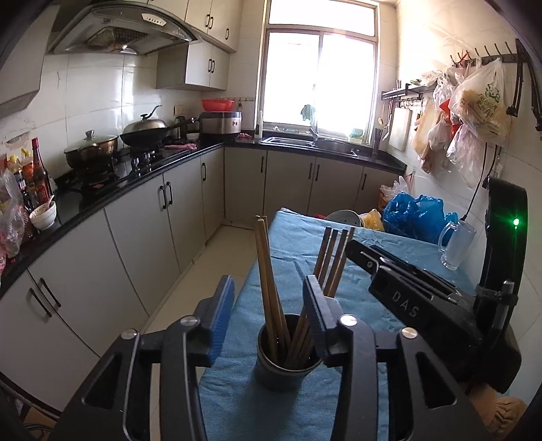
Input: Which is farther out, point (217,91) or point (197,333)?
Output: point (217,91)
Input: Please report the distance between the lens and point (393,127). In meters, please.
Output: 1.44 m
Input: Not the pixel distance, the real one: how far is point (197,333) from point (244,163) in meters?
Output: 1.63 m
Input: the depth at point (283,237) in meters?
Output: 0.57 m
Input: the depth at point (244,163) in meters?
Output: 1.60 m
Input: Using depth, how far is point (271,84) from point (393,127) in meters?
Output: 1.27 m
